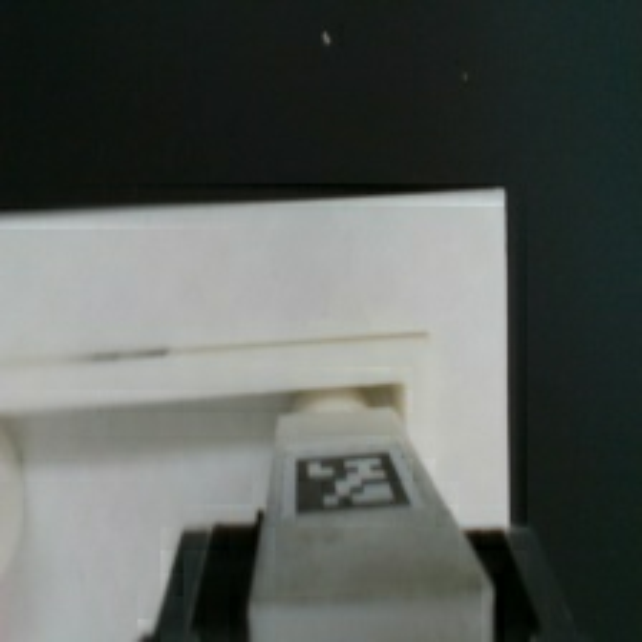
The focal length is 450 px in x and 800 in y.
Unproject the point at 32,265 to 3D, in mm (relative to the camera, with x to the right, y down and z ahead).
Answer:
(-74, -7, 115)

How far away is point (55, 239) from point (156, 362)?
0.099ft

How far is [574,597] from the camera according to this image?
15.2 cm

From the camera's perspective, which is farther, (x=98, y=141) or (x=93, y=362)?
(x=98, y=141)

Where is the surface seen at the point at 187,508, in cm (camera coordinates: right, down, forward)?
(-4.4, 3.5, 14.5)

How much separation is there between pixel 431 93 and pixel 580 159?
1.94 inches

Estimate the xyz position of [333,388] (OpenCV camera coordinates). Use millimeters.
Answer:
(2, 11, 120)

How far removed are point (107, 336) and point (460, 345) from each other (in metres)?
0.090

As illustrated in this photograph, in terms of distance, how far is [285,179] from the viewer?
14.3cm

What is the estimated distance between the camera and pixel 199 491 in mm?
145

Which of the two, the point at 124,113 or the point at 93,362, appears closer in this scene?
the point at 93,362

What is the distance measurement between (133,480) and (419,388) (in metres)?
0.092

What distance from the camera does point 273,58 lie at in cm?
14.1

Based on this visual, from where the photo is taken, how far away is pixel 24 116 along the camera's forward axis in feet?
0.458

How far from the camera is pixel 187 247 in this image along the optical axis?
115 millimetres

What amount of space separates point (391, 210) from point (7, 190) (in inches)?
4.67

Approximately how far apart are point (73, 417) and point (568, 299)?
15.9 cm

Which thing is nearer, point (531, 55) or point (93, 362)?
point (93, 362)

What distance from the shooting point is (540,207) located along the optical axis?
0.476 feet

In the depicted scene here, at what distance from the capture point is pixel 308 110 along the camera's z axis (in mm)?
142

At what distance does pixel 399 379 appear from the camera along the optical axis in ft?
0.386
